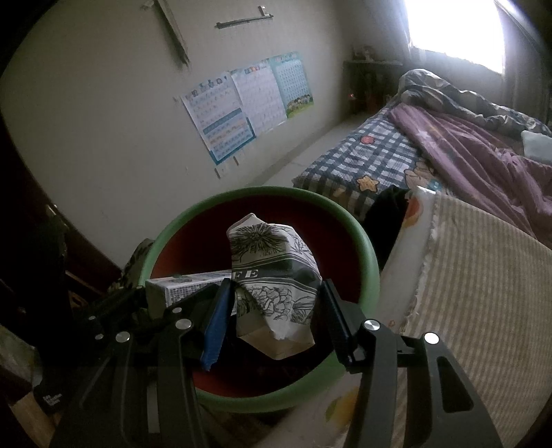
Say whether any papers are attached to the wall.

Yes, there are

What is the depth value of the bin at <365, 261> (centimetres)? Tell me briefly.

14.9 cm from the camera.

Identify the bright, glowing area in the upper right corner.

A window

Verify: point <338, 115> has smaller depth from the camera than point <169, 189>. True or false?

False

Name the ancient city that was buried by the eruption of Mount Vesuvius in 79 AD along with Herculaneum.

Pompeii

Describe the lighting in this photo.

The room is fairly dim, with bright light coming from a window at the upper right.

